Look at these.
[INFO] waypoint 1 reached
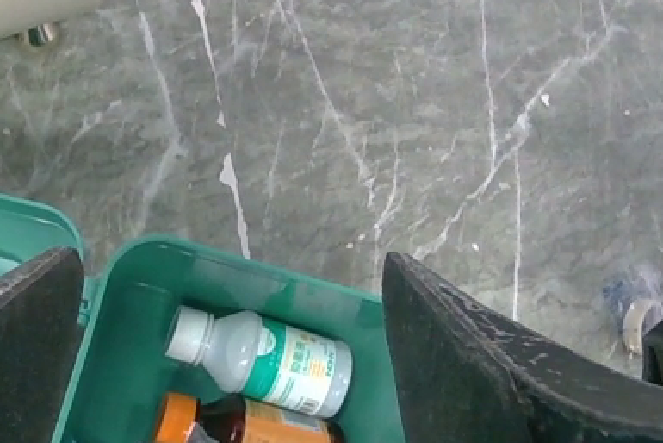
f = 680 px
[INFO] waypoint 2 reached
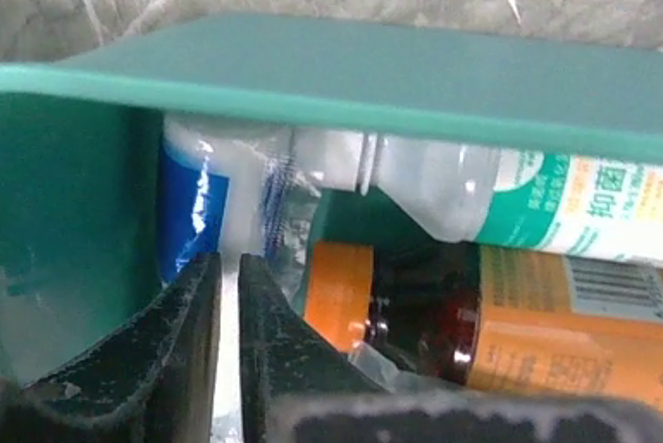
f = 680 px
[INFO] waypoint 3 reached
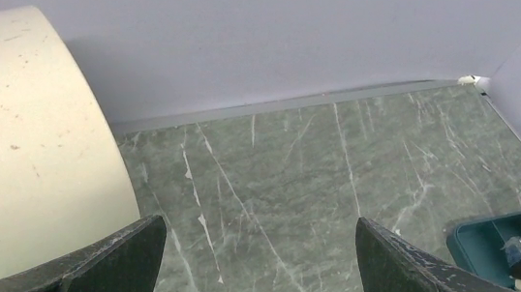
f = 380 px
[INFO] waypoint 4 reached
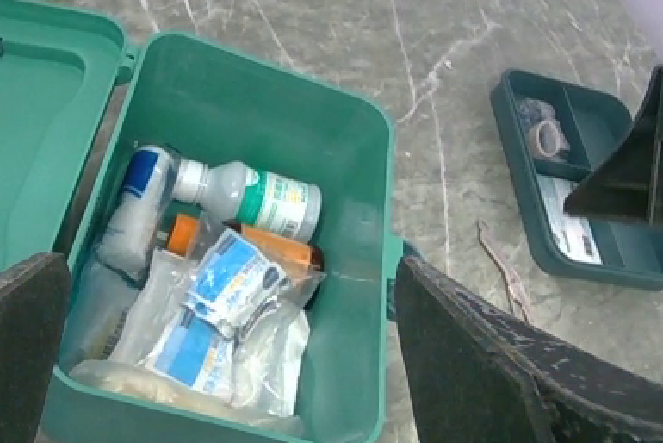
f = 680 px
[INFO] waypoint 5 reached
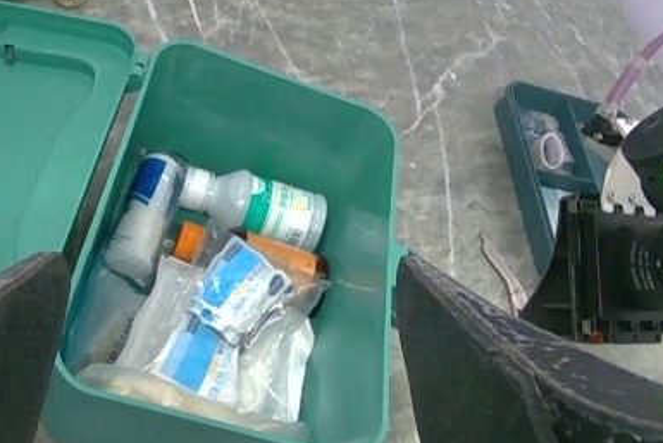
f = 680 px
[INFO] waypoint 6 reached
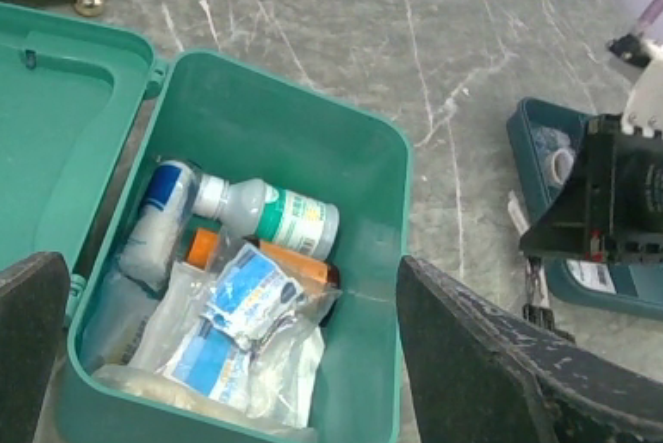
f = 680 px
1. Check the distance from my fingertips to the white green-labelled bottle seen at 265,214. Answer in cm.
30.6 cm
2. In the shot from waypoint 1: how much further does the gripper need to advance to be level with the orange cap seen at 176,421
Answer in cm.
4.8 cm
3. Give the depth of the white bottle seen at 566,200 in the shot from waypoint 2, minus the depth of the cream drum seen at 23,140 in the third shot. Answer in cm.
-10.9 cm
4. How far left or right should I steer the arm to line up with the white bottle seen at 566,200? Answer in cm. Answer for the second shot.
6.4 cm right
